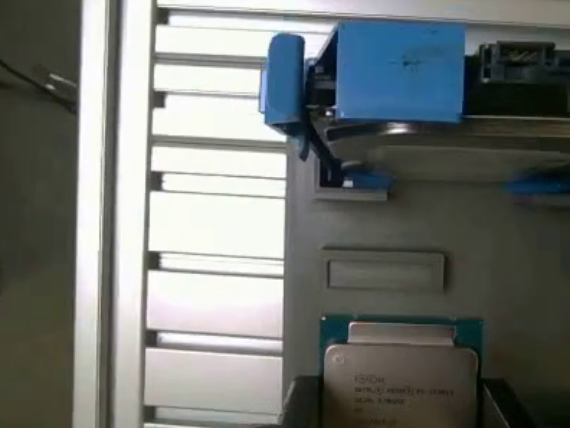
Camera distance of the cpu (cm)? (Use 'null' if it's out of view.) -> 13.8 centimetres
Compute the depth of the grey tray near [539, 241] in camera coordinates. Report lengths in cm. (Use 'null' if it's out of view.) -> 25.4 centimetres
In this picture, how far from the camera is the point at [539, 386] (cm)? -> 25.6 centimetres
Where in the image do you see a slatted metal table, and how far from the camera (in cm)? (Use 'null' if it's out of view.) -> [218, 229], 28.5 centimetres
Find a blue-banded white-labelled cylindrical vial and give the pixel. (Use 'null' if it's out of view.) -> null
